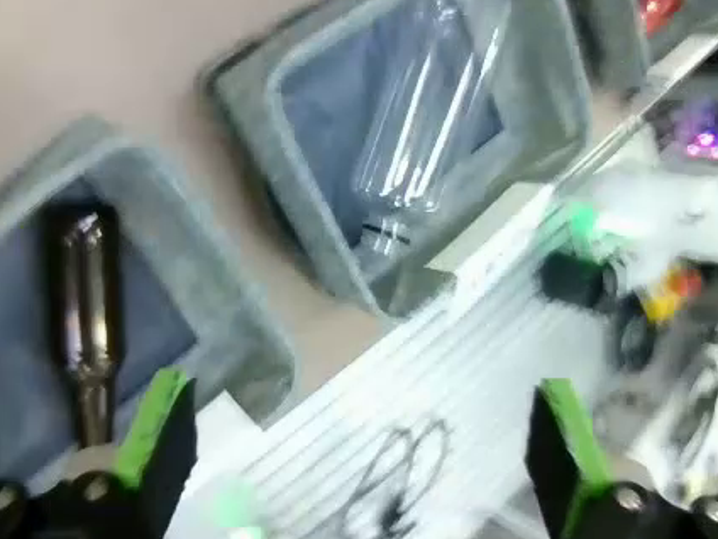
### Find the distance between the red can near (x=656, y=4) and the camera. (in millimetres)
Somewhere near 618 millimetres.

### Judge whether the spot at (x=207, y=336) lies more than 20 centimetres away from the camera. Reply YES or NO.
YES.

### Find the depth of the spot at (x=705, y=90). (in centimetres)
Close to 177.3 centimetres.

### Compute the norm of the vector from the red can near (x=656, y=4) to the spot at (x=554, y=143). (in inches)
My estimate is 10.0 inches.

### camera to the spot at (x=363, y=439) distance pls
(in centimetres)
It's about 76.3 centimetres away.

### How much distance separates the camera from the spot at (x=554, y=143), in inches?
Approximately 22.1 inches.

